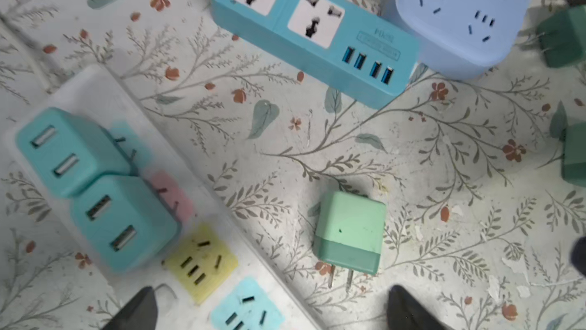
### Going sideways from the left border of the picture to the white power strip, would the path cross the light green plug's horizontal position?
No.

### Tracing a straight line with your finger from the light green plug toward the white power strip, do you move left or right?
Left.

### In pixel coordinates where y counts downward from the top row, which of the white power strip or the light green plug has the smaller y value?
The white power strip.

